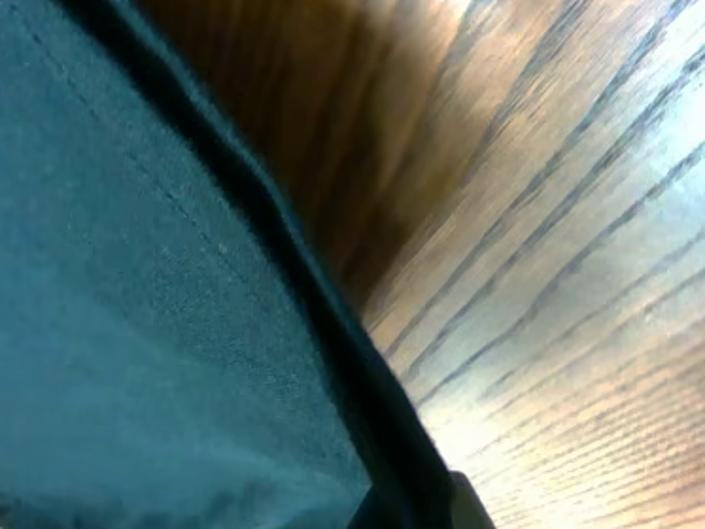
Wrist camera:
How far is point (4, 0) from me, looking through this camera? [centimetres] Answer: 12.2cm
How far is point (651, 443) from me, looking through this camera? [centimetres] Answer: 16.1cm
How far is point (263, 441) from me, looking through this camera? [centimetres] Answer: 23.9cm
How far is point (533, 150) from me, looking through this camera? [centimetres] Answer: 10.6cm
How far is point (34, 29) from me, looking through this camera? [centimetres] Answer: 12.5cm
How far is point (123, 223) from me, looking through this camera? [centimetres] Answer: 16.6cm
